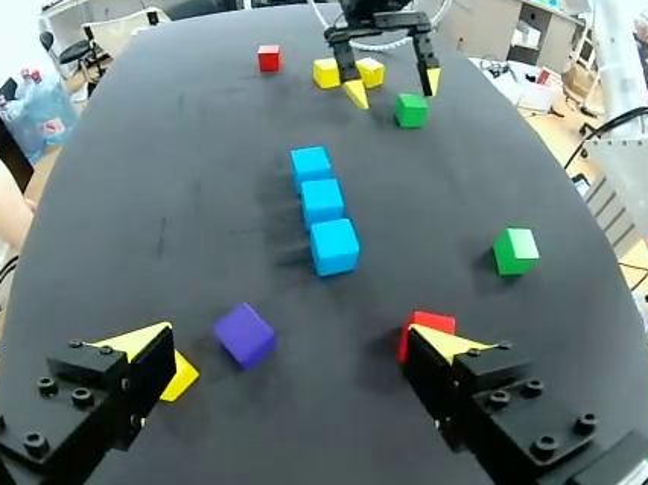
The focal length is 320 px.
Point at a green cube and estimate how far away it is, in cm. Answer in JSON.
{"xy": [514, 250], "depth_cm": 21.7}
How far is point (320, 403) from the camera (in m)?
0.19
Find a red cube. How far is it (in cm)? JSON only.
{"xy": [268, 53], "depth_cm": 42.4}
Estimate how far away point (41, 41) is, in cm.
152.8
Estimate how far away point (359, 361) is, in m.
0.20
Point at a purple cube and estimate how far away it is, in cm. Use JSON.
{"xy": [248, 338], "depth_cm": 19.0}
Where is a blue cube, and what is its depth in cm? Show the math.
Position in the image: (336, 250)
Edge pixels: (330, 221), (340, 273)
Size in pixels = √((340 − 330)² + (273 − 221)²) = 53 px
Physical size ≈ 4.0 cm
Distance = focal length × physical size / size in pixels = 320 × 4.0 / 53 = 24.2 cm
